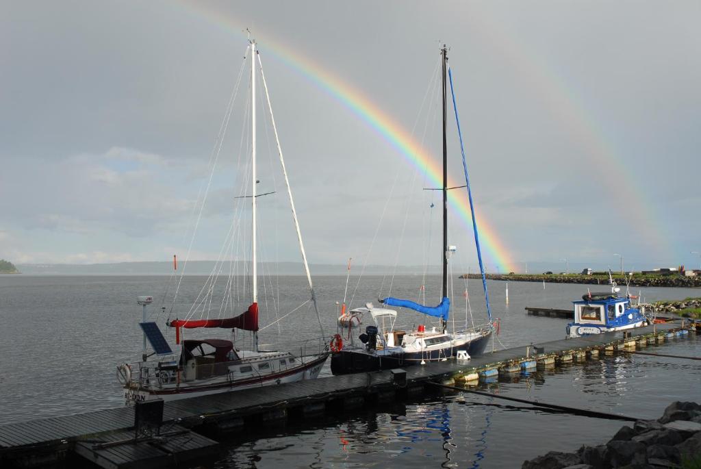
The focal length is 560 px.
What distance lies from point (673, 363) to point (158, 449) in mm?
34678

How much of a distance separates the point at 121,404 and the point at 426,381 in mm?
15609

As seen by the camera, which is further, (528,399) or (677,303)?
(677,303)

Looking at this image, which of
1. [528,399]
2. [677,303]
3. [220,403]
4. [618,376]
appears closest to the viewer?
[220,403]

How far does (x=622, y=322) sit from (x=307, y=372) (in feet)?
115

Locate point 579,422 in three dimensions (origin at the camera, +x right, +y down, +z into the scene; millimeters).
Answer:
(9449, 7768, 22938)

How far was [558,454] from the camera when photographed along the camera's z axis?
603 inches

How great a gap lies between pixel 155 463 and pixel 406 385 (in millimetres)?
14060

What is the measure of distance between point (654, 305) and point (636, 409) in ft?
188

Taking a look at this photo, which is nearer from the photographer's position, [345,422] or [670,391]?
[345,422]

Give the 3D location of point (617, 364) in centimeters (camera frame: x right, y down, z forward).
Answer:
(1835, 893, 3816)

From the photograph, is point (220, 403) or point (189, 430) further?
point (220, 403)

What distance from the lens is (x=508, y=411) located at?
2527cm

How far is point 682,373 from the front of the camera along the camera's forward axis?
111 ft

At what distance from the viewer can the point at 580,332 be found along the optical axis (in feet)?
160

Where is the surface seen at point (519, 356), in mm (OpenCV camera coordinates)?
(10682, 7713, 35188)

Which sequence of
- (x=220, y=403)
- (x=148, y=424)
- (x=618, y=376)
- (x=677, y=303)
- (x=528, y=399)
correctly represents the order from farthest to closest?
(x=677, y=303), (x=618, y=376), (x=528, y=399), (x=220, y=403), (x=148, y=424)

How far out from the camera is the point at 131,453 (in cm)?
1686

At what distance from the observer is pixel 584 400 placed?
27547mm

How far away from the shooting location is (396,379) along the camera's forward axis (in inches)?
1076

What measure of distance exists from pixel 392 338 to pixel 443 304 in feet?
14.7

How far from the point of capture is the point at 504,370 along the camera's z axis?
33.5 metres

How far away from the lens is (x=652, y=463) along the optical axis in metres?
13.9
